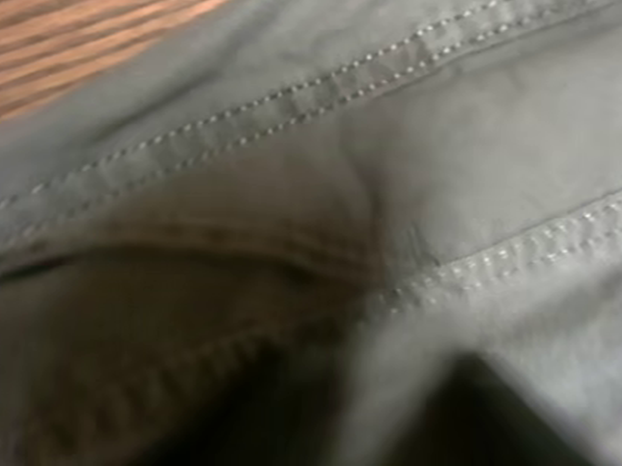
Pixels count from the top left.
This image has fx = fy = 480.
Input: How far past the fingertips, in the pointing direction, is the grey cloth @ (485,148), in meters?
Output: 0.043m
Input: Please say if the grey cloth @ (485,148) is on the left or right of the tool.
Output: right
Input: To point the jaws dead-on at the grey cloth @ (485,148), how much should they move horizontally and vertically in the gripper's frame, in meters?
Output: right 0.027m, up 0.032m
